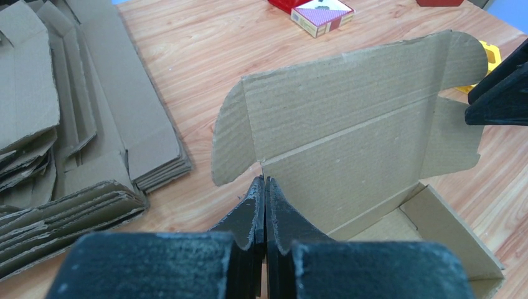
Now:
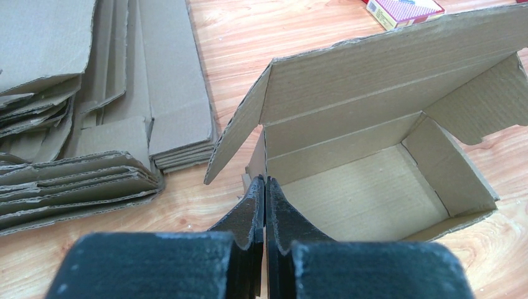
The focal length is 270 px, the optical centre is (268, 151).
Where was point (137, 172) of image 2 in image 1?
[126, 195]
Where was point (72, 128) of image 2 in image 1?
[57, 172]
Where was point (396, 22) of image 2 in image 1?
[316, 26]
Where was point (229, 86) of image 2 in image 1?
[187, 108]
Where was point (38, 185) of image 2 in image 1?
[45, 222]
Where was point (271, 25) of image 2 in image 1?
[212, 49]
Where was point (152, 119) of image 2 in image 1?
[126, 150]
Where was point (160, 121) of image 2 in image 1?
[134, 150]
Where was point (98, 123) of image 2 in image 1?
[78, 164]
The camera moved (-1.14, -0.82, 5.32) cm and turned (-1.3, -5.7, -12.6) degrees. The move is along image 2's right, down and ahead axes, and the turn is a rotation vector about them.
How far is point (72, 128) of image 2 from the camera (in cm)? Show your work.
In image 1: (57, 172)
Lens distortion: small
Corrected for the turn = (57, 172) rotated by (1.3, 5.7, 12.6) degrees = (98, 124)
Parallax in x = 98 − 72 = 26 px
Pixels from centre = 98 − 268 = -170 px
Depth = (focal length × move right − pixels from centre × move ahead) ÷ parallax = (270 × (-1.14) − (-170) × 5.32) ÷ 26 = (-307.8 − (-904.4)) ÷ 26 = 596.6 ÷ 26 = 22.9 cm
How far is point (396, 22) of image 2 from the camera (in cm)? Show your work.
In image 1: (316, 26)
Lens distortion: small
Corrected for the turn = (316, 26) rotated by (1.3, 5.7, 12.6) degrees = (373, 32)
Parallax in x = 373 − 396 = -23 px
Pixels from centre = 373 − 268 = 105 px
Depth = (focal length × move right − pixels from centre × move ahead) ÷ parallax = (270 × (-1.14) − 105 × 5.32) ÷ (-23) = (-307.8 − 558.6) ÷ (-23) = -866.4 ÷ (-23) = 37.7 cm
